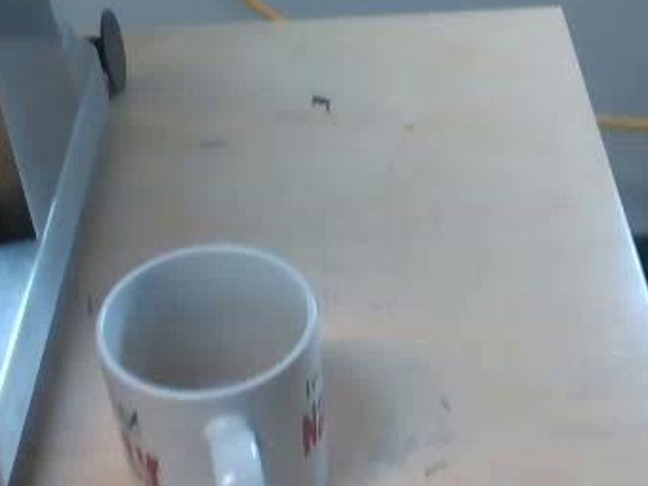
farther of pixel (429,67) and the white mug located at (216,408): Pixel (429,67).
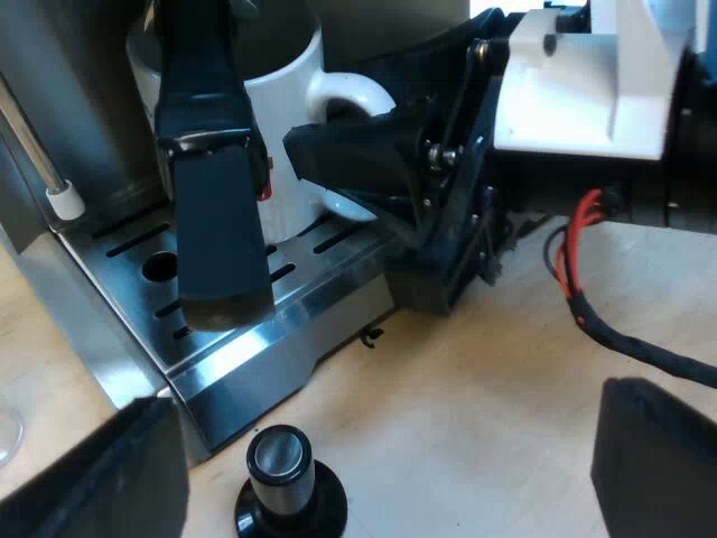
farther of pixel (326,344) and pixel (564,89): Pixel (326,344).
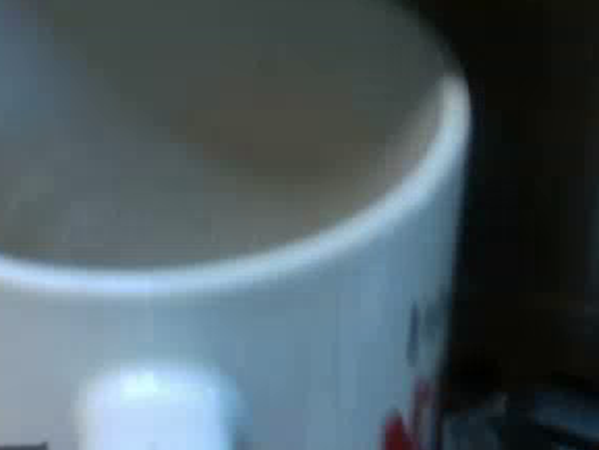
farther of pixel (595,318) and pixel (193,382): Pixel (595,318).
